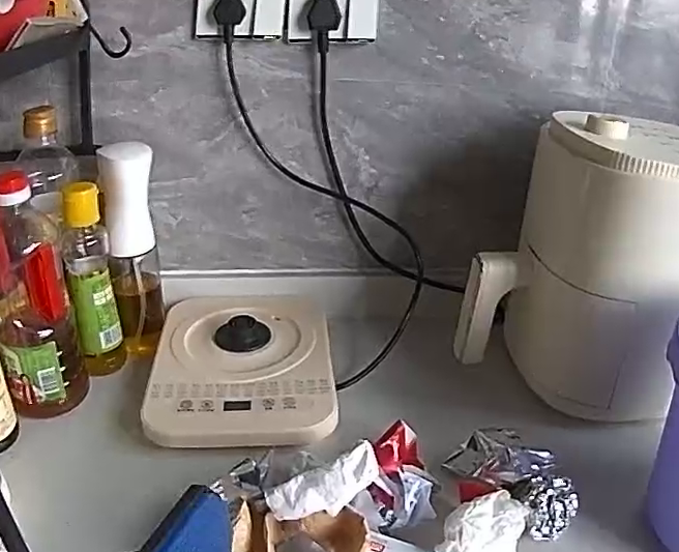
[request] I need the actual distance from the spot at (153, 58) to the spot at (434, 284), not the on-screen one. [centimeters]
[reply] 38.7cm.
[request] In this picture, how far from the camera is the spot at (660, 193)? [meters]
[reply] 0.440m.
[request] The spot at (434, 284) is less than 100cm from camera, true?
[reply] Yes.
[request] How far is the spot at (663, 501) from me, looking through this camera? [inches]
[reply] 15.7in.
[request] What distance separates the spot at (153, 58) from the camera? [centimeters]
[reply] 58.8cm.
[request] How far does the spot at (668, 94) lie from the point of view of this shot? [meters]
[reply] 0.633m.
